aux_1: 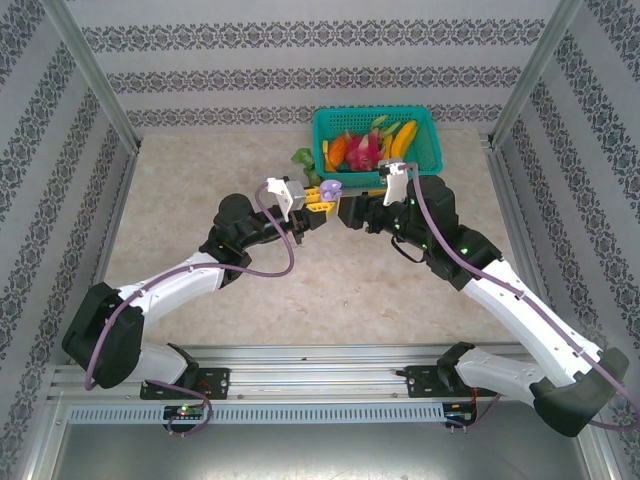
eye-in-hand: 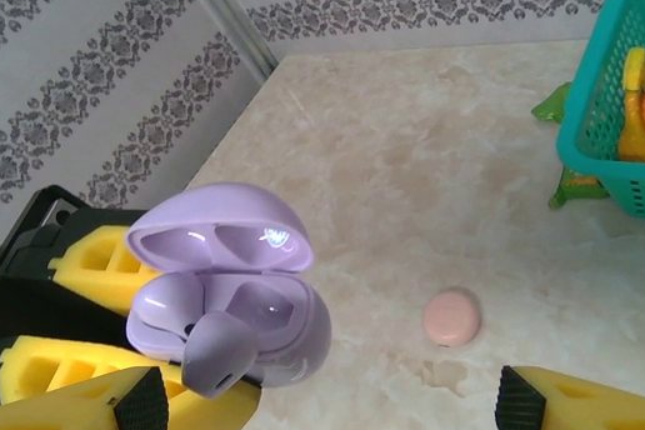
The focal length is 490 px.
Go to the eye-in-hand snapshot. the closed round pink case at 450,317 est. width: 0.05 m
